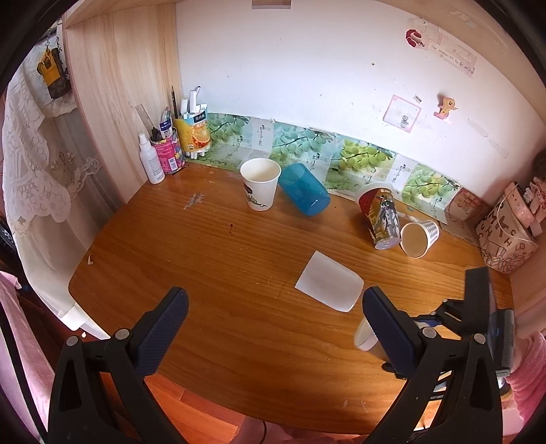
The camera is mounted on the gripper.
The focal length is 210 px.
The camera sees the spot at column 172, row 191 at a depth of 0.440 metres.
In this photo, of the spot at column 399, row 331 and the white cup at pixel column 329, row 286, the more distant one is the white cup at pixel column 329, row 286.
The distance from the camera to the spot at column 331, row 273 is 0.283 metres.
